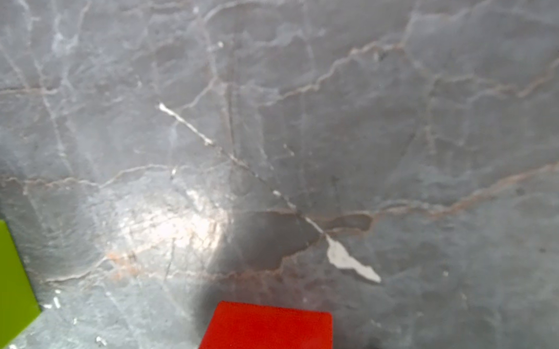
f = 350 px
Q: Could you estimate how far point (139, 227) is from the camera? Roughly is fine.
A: 0.10m
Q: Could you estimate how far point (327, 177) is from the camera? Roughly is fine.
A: 0.08m
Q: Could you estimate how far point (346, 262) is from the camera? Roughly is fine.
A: 0.09m
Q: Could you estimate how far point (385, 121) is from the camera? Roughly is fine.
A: 0.08m
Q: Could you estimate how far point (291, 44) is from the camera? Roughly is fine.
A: 0.08m
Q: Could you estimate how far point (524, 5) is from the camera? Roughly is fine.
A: 0.07m
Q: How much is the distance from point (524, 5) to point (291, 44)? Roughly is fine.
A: 0.04m
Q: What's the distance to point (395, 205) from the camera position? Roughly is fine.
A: 0.08m
